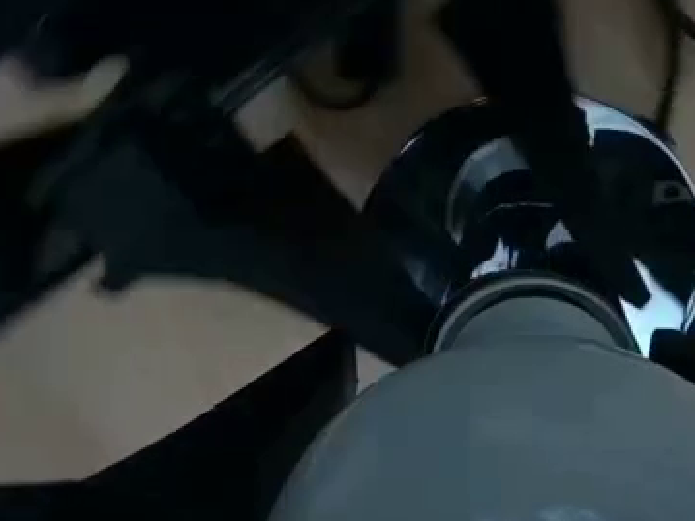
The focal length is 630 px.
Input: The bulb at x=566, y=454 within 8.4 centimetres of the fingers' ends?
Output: Yes
